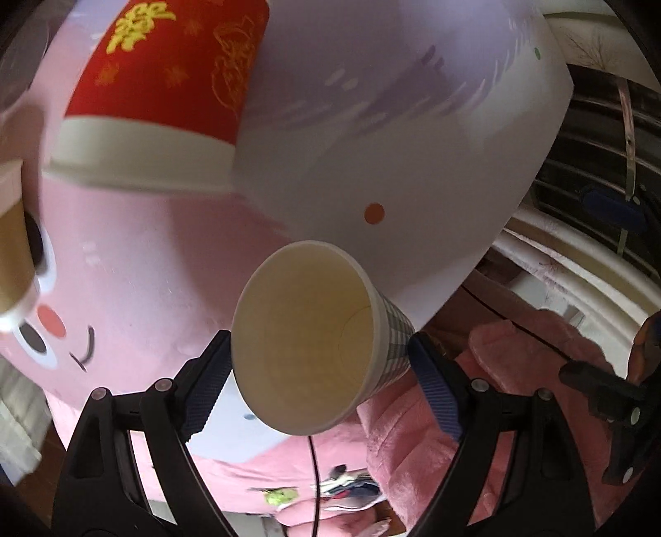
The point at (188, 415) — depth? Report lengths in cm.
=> approximately 6.3 cm
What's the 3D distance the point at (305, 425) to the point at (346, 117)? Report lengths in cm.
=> approximately 14.7 cm
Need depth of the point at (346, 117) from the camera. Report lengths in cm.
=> approximately 11.8 cm
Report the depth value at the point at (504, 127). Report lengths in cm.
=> approximately 14.4 cm
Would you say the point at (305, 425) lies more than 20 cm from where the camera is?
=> no
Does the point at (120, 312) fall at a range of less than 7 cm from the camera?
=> no
